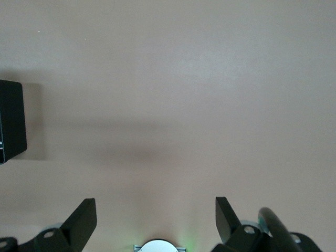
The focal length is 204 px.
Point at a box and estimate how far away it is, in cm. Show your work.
Pixel: (10, 121)
Endpoints: (13, 81), (13, 157)
Apparent span = 157 - 81 = 76 px
Actual span ≈ 22.7 cm
Depth = focal length × actual span / apparent span = 204 × 22.7 / 76 = 60.9 cm
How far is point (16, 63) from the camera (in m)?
0.628
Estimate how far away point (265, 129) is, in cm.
63.8
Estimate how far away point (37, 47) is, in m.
0.617
